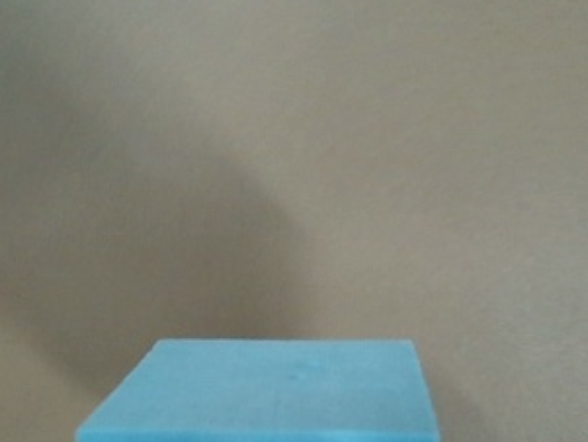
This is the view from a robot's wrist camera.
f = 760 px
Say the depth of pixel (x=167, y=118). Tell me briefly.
237mm or so.
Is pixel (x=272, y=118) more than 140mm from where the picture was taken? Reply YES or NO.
YES
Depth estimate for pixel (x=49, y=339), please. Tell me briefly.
246mm or so.
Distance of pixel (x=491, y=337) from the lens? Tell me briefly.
238mm, roughly.
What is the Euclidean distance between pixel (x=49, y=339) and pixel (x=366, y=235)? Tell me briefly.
The distance is about 108mm.
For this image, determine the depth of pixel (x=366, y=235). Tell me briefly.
Estimated at 237mm.
